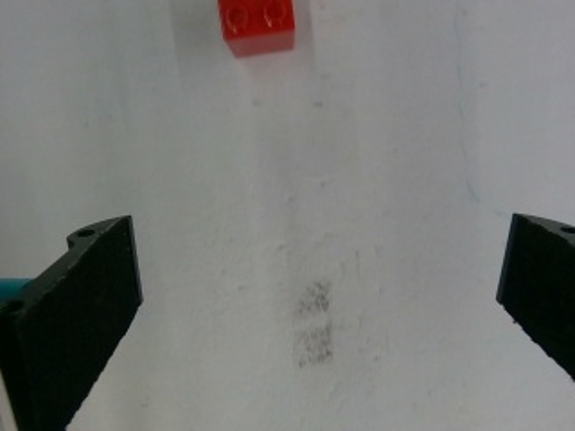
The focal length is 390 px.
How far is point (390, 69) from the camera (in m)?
0.207
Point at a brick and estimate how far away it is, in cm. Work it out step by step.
Position in the image: (257, 24)
Edges: (221, 28), (293, 28)
Size in pixels = 293 - 221 = 72 px
Real size ~ 3.1 cm
Depth = focal length * real size / size in pixels = 390 * 3.1 / 72 = 16.8 cm
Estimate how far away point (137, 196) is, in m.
0.213
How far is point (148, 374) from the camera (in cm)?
22.8
